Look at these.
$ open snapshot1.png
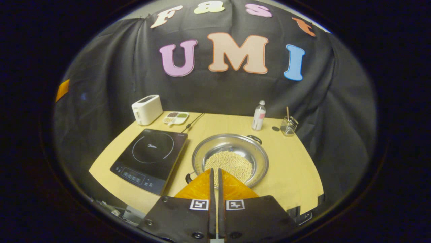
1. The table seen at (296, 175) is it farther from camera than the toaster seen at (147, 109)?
No
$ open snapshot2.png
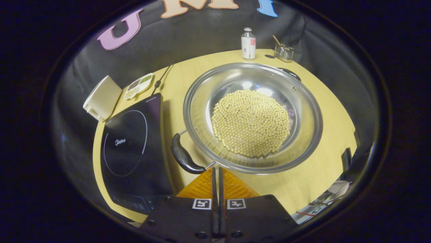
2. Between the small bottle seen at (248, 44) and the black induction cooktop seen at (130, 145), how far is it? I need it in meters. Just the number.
0.545
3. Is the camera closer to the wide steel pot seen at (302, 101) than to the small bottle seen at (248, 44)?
Yes
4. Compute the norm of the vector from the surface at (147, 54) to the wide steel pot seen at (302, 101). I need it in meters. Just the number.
0.655
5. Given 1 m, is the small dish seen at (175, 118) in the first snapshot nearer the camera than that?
Yes
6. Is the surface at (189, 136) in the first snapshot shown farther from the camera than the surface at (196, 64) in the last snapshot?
Yes
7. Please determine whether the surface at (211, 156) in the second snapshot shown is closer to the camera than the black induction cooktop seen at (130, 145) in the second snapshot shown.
Yes
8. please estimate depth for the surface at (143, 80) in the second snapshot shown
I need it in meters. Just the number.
0.392
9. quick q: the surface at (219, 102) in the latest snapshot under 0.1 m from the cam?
No
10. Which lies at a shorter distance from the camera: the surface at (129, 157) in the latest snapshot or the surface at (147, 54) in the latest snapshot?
surface at (129, 157) in the latest snapshot
